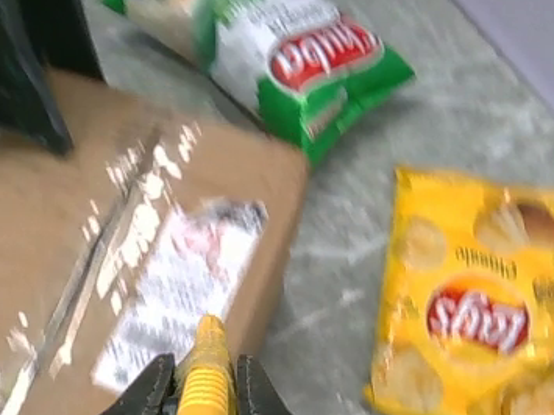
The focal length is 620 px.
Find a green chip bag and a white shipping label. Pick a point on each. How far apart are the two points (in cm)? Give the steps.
Green chip bag: pixel (275, 44), depth ≈ 51.5 cm
White shipping label: pixel (200, 259), depth ≈ 34.1 cm
Offset in the image plane ≈ 19.9 cm
Depth offset = 51.5 - 34.1 = 17.4 cm
Total distance = √(offset in the image plane² + depth offset²) = √(19.9² + 17.4²) = 26.4 cm
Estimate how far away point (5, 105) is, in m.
0.341
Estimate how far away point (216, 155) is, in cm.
36.6
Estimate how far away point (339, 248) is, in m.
0.554
